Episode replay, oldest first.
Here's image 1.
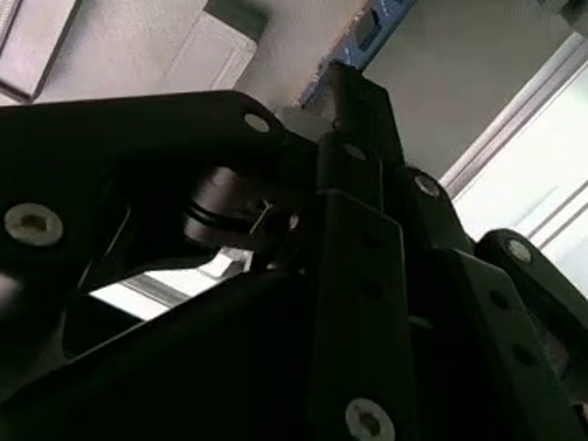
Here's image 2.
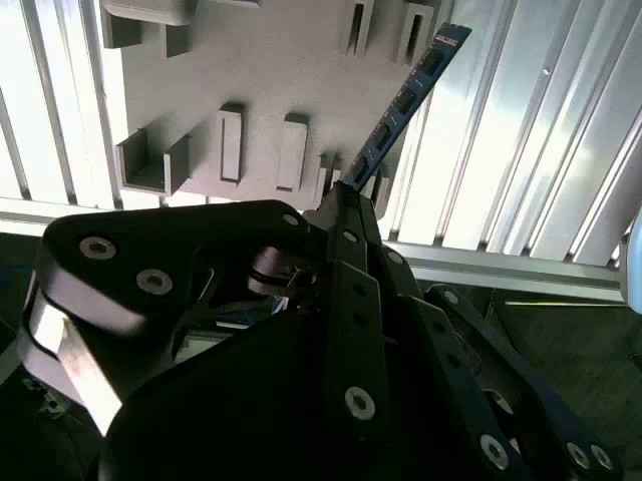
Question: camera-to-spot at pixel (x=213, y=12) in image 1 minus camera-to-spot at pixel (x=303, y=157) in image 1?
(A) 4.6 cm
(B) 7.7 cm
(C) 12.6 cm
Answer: (A)

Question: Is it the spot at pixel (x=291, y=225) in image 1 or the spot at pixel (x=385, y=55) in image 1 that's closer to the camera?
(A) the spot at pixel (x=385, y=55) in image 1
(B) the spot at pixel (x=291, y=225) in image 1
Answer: (B)

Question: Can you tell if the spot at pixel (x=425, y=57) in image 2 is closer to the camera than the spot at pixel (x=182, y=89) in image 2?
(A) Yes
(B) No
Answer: (A)

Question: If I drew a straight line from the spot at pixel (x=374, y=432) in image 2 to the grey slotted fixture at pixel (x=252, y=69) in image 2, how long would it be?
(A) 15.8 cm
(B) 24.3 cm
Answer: (A)

